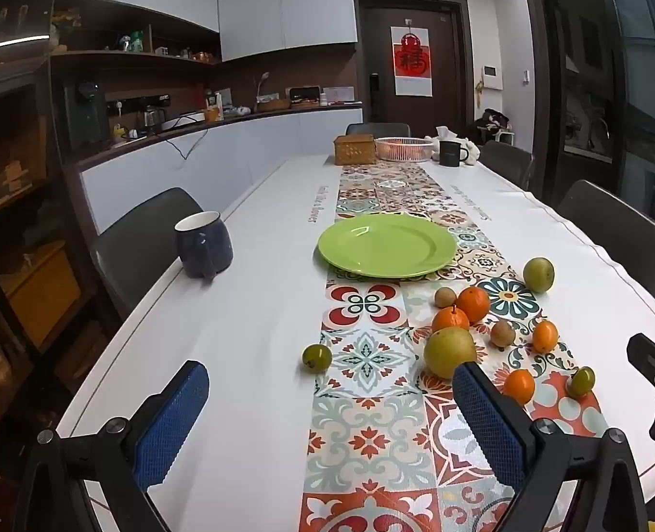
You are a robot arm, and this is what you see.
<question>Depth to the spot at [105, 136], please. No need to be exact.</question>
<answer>That's 105 centimetres.</answer>
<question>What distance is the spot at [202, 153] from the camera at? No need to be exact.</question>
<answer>It's about 143 centimetres away.</answer>
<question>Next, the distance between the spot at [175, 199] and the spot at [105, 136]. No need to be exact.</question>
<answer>Roughly 97 centimetres in a straight line.</answer>
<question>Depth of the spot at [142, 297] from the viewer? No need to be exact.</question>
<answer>The depth is 44 centimetres.</answer>
